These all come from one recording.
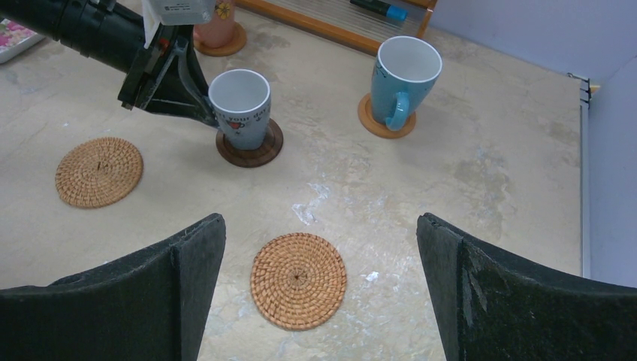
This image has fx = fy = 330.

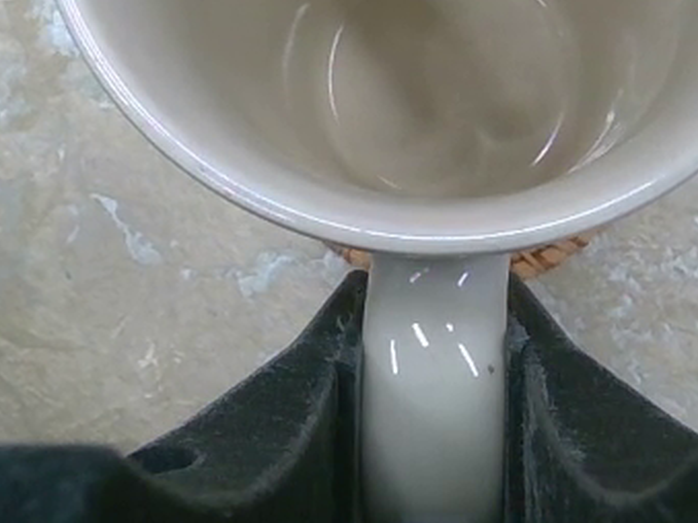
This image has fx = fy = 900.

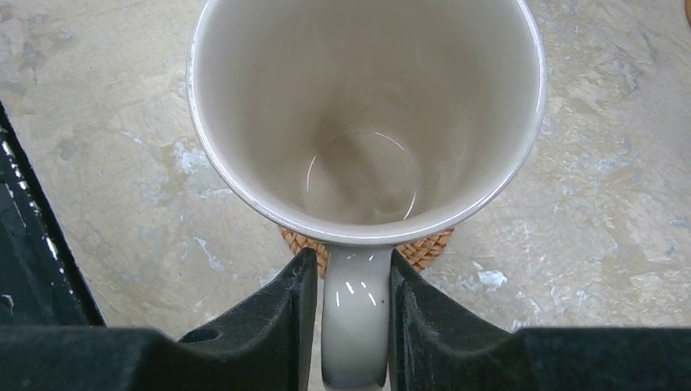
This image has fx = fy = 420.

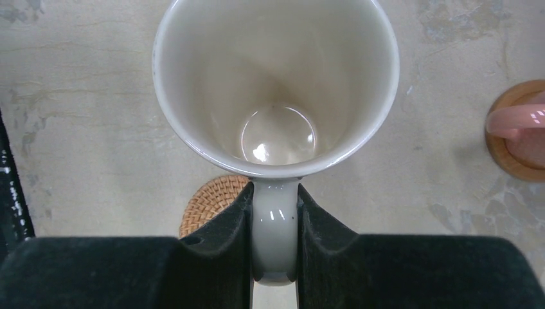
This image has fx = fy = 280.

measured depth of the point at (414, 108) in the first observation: 16.8 inches
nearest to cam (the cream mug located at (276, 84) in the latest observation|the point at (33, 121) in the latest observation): the cream mug located at (276, 84) in the latest observation
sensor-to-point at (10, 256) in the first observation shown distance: 13.6 inches
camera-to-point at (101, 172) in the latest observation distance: 10.3 inches
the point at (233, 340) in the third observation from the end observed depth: 9.6 inches
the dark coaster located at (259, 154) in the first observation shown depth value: 17.0 inches
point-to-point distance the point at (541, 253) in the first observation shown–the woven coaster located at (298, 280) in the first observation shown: 12.3 inches
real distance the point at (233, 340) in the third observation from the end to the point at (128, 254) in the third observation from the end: 1.5 inches
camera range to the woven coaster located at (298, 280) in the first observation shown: 14.3 inches
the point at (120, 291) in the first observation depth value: 2.9 inches
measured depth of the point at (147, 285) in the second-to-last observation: 9.5 inches
